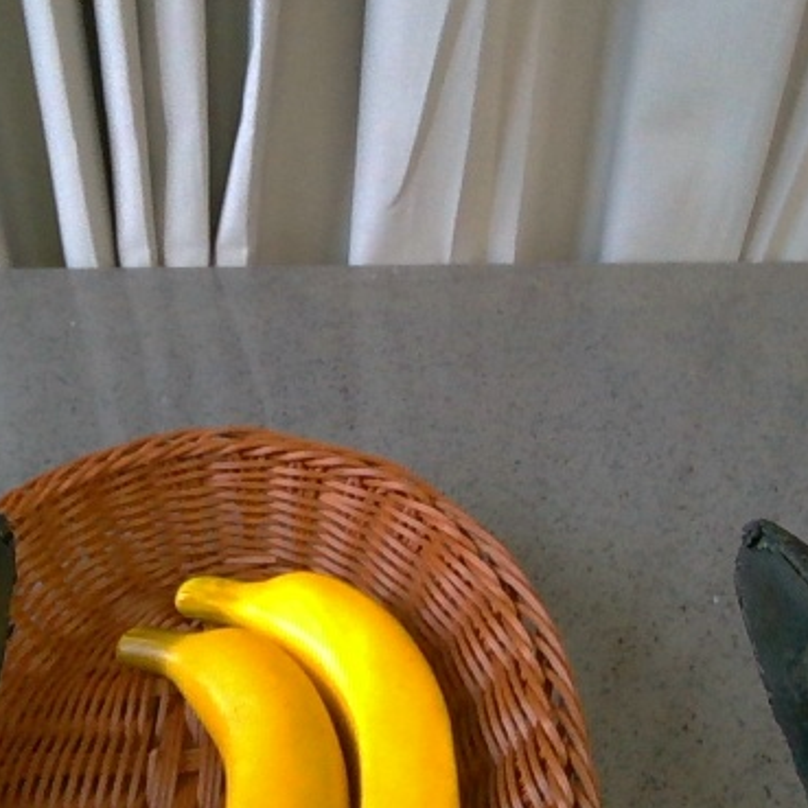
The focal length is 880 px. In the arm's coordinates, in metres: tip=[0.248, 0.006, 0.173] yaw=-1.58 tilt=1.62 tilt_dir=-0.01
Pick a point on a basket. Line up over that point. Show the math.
Basket: at (97, 765)
Spot straight below the gripper: below the image
Offset right in the image: about -0.091 m
Offset up in the image: about 0.132 m
Image right, in the arm's axes = (cos(yaw), sin(yaw)) = (cos(-1.58), sin(-1.58)) = (-0.009, -1.000)
Image up, in the arm's axes = (-sin(yaw), cos(yaw)) = (1.000, -0.009)
Move = offset right * image right + offset up * image up = -0.091 * (-0.009, -1.000) + 0.132 * (1.000, -0.009) = (0.133, 0.090) m
New position = tip + move = (0.248, 0.006) + (0.133, 0.090) = (0.381, 0.096) m
Distance to move = sqrt(0.133^2 + 0.090^2) = 0.161 m
Lined up to begin with (within 0.02 m)? 0.161 >= 0.02, so no
